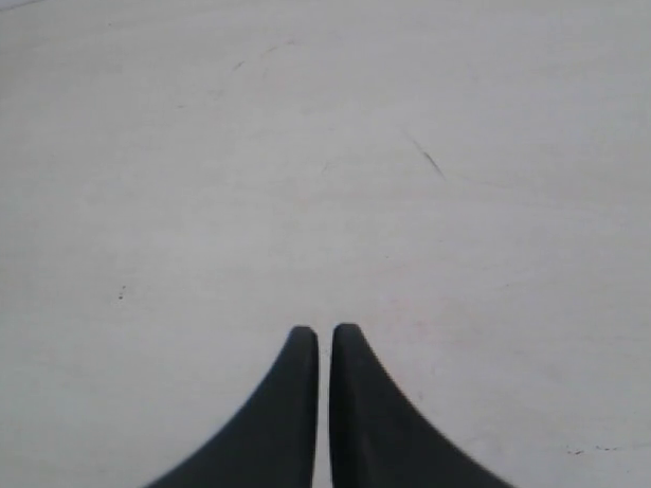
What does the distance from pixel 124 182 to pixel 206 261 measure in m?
0.121

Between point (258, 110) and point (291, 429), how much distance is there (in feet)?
1.219

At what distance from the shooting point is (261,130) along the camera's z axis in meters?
0.412

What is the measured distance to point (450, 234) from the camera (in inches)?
13.16

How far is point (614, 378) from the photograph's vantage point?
0.930 feet

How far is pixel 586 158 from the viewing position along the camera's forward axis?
31.4cm

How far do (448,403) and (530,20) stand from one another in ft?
0.837

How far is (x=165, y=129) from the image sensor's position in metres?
0.454

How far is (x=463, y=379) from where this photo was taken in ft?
1.023

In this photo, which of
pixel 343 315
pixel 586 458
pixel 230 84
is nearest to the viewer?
pixel 586 458

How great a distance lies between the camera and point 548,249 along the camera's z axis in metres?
0.310

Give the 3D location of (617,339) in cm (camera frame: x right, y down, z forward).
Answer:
(15.8, 5.1, 28.7)

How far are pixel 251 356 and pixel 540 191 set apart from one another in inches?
8.66

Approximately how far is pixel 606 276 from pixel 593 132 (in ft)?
0.288

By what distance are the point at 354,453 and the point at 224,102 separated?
402 millimetres

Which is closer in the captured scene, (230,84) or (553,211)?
(553,211)

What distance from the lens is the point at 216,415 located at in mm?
370

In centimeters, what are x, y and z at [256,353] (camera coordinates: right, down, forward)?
(-4.8, 7.6, 36.9)

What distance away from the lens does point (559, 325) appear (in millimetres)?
299

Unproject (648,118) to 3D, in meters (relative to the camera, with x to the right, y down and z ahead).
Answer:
(0.189, -0.074, 0.306)

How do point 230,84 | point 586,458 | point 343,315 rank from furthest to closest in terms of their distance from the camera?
point 230,84
point 343,315
point 586,458

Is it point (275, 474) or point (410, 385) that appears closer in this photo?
point (275, 474)

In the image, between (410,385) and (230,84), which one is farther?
(230,84)
